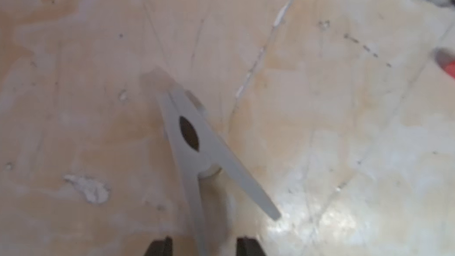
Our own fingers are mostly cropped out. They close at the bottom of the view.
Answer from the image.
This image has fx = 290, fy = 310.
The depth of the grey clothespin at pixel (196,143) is 10.5 centimetres.
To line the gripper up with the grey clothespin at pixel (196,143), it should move 0.2 centimetres to the left and 2.4 centimetres up.
